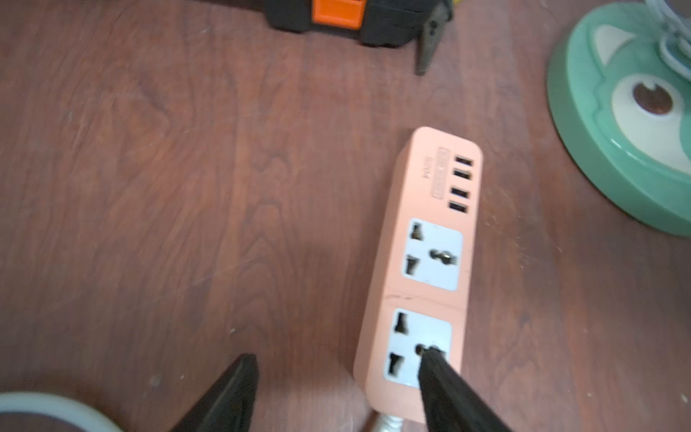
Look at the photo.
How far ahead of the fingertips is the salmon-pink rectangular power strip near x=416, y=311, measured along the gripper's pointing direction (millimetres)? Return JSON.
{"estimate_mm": 33}
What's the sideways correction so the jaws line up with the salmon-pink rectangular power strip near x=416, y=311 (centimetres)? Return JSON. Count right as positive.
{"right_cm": 4}
